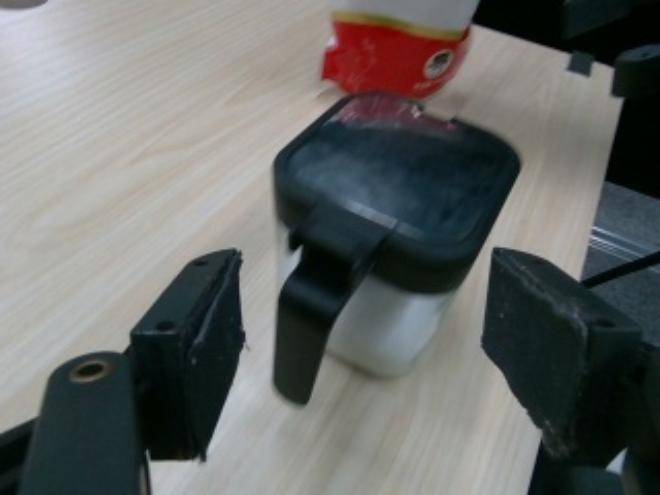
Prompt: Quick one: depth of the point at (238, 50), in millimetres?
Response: ~368mm

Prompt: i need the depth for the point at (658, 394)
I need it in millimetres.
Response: ~61mm

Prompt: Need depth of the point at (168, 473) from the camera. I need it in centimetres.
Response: ~16.6cm

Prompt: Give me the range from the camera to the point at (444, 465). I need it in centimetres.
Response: ~17.6cm

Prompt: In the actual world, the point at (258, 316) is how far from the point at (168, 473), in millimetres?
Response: ~74mm

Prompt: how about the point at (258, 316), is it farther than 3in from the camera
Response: yes

